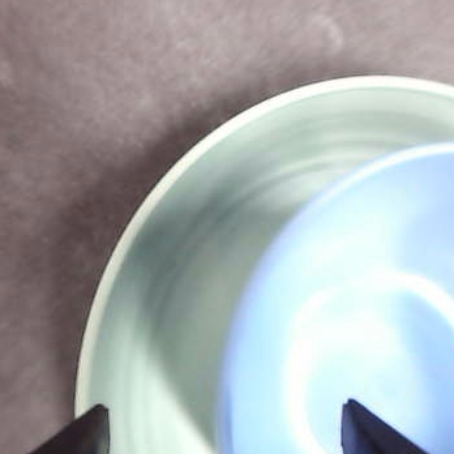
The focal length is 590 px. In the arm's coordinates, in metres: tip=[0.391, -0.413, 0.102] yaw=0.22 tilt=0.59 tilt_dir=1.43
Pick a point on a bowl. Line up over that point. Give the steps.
Bowl: at (453, 355)
Going straight down, the gripper lands at: (215, 416)
Gap right in the image ≈ 0.094 m
Gap up in the image ≈ 0.018 m
Image right, in the arm's axes = (cos(yaw), sin(yaw)) = (cos(0.22), sin(0.22)) = (0.976, 0.218)
Image up, in the arm's axes = (-sin(yaw), cos(yaw)) = (-0.218, 0.976)
Move = gap right × image right + gap up × image up = 0.094 × (0.976, 0.218) + 0.018 × (-0.218, 0.976) = (0.088, 0.038) m
New position = tip + move = (0.391, -0.413) + (0.088, 0.038) = (0.479, -0.375) m
Distance to move = √(0.088² + 0.038²) = 0.096 m
Already lined up (within 0.02 m)? 0.096 ≥ 0.02, so no
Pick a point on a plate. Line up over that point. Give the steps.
Plate: at (179, 288)
Going straight down, the gripper lands at: (215, 416)
Gap right in the image ≈ -0.003 m
Gap up in the image ≈ 0.039 m
Image right, in the arm's axes = (cos(yaw), sin(yaw)) = (cos(0.22), sin(0.22)) = (0.976, 0.218)
Image up, in the arm's axes = (-sin(yaw), cos(yaw)) = (-0.218, 0.976)
Move = gap right × image right + gap up × image up = -0.003 × (0.976, 0.218) + 0.039 × (-0.218, 0.976) = (-0.011, 0.037) m
New position = tip + move = (0.391, -0.413) + (-0.011, 0.037) = (0.380, -0.376) m
Distance to move = √((-0.011)² + 0.037²) = 0.039 m
Already lined up (within 0.02 m)? 0.039 ≥ 0.02, so no
